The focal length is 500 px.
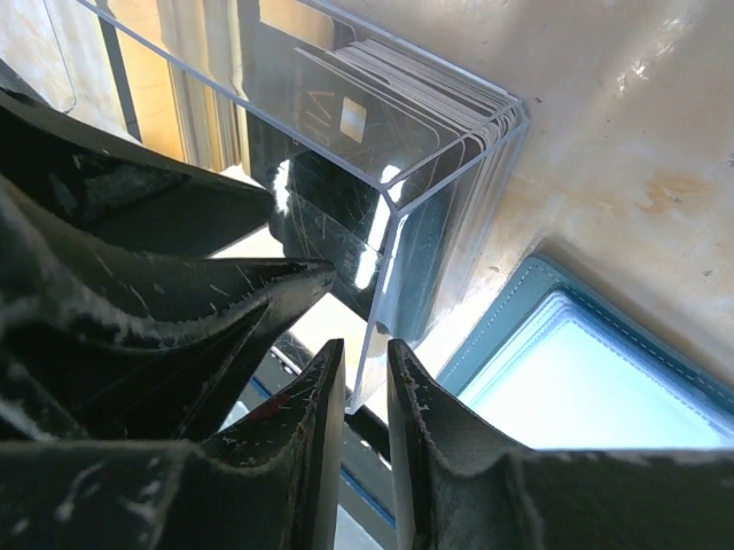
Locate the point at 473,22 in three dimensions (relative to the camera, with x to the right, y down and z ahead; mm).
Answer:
(29, -68, 133)

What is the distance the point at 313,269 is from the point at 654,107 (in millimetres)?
94

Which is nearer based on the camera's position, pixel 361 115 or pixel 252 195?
pixel 361 115

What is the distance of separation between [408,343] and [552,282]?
0.175ft

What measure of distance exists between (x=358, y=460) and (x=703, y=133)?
0.294 meters

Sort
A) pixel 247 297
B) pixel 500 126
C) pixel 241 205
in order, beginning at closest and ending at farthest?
pixel 247 297, pixel 500 126, pixel 241 205

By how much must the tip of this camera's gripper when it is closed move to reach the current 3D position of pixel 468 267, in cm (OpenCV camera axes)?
(3.6, -2.4, 2.3)

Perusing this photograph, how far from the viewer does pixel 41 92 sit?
383 mm

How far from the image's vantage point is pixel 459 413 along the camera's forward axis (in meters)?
0.089

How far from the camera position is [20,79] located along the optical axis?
0.399 m

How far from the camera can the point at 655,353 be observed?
0.142 meters

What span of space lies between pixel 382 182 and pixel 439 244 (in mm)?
36

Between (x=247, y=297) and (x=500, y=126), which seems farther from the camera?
(x=500, y=126)

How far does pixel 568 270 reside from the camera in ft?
0.502

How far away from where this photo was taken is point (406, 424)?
85mm

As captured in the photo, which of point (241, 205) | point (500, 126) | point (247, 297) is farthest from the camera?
point (241, 205)

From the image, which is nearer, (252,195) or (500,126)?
(500,126)

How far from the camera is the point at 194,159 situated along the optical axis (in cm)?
21.9

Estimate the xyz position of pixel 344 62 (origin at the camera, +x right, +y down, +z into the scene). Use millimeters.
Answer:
(-6, -60, 141)

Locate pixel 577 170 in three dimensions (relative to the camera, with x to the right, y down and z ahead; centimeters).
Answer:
(5.8, -2.9, 13.4)

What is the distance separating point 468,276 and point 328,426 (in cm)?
10.5

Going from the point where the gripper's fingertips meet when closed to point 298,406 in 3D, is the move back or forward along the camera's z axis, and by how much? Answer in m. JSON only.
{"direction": "back", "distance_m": 0.057}

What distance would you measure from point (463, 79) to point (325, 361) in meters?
0.087

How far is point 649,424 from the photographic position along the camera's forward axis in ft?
0.484

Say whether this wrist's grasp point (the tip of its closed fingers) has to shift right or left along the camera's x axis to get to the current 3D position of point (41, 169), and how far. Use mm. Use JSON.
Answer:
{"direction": "left", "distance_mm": 68}

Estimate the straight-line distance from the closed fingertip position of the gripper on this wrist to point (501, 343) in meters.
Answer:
0.059

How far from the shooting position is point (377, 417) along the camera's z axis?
294 mm
